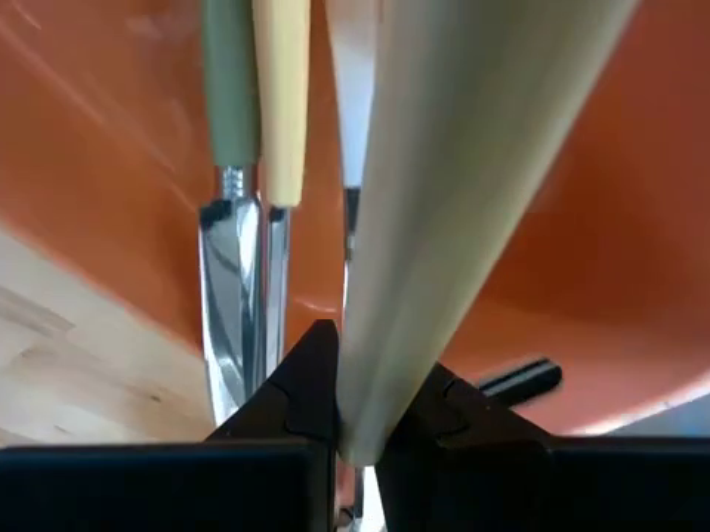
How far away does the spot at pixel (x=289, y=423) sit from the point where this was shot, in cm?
6.1 centimetres
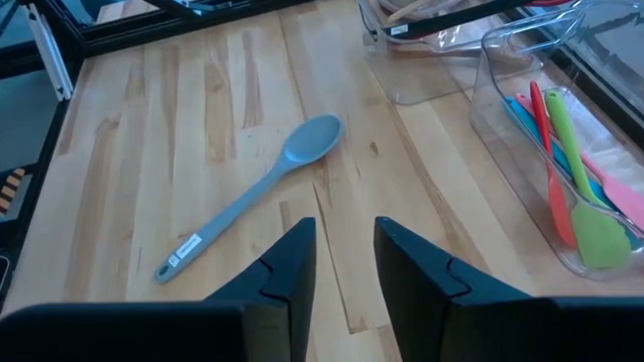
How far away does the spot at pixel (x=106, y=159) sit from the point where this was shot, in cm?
45.5 centimetres
